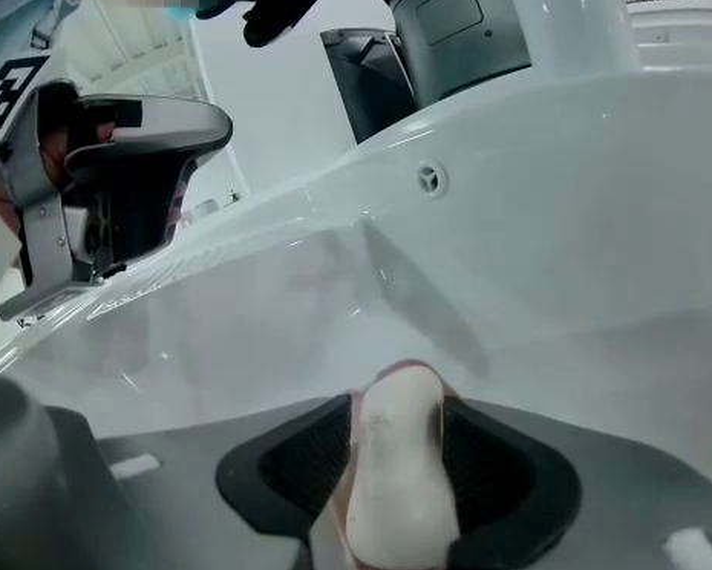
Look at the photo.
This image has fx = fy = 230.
The distance from the camera to the point at (x=247, y=207) is 34.7 centimeters.
The distance from the camera to the point at (x=282, y=106) is 37.0 centimeters.
The distance from the camera to the point at (x=325, y=95) is 39.3 centimeters.
The distance from the camera to the point at (x=316, y=143) is 41.5 centimeters.
The distance from the camera to the point at (x=254, y=123) is 36.2 centimeters.
